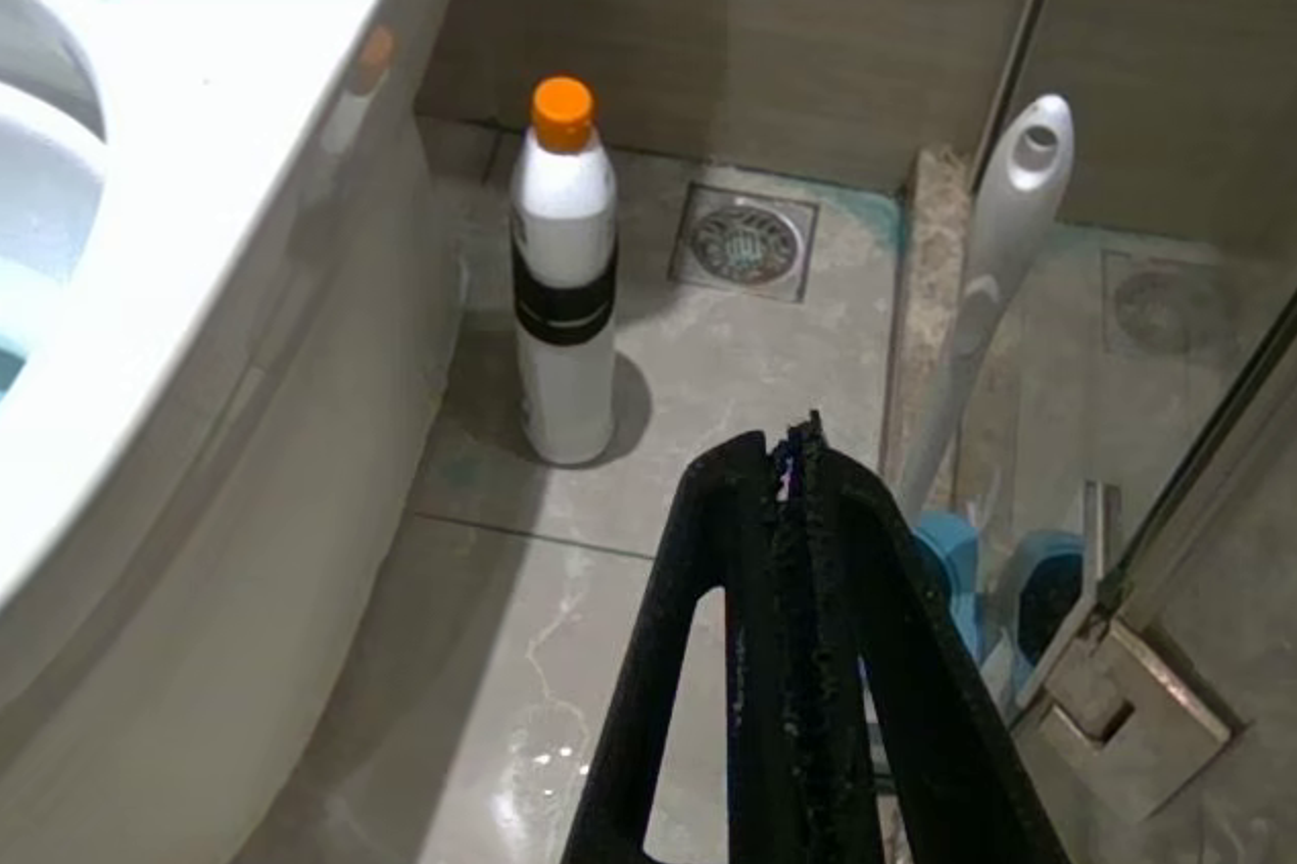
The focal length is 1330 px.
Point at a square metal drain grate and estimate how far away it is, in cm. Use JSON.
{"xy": [748, 233], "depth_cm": 100.0}
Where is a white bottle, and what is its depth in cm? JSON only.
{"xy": [566, 178], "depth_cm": 69.3}
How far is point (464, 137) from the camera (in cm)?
104.0
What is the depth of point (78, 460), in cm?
38.9
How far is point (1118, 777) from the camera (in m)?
0.491
